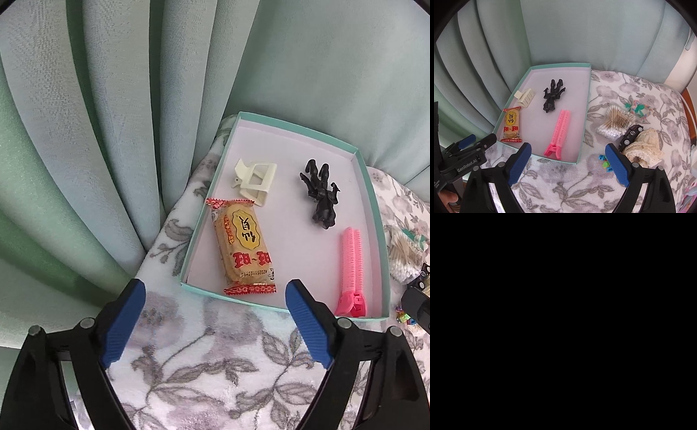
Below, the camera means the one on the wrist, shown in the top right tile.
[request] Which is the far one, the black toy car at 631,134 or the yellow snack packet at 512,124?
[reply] the yellow snack packet
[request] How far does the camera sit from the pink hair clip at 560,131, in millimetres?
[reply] 199 millimetres
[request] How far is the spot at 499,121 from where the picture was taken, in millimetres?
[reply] 237 millimetres
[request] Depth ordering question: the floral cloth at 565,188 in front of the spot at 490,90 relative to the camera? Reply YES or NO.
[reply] YES
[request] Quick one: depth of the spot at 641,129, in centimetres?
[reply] 16.0 centimetres
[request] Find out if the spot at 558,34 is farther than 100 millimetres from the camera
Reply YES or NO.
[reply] YES
